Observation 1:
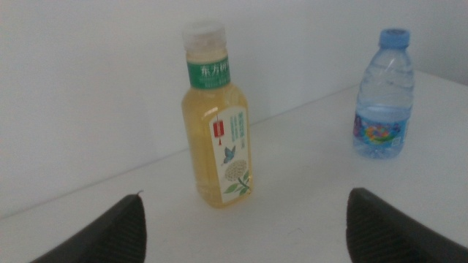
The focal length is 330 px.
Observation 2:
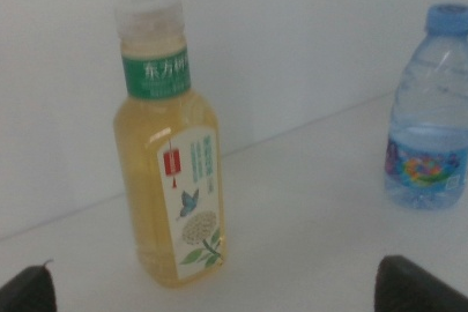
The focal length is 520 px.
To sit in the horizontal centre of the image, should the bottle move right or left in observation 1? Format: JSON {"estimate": "left"}
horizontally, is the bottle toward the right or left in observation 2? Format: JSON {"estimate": "right"}
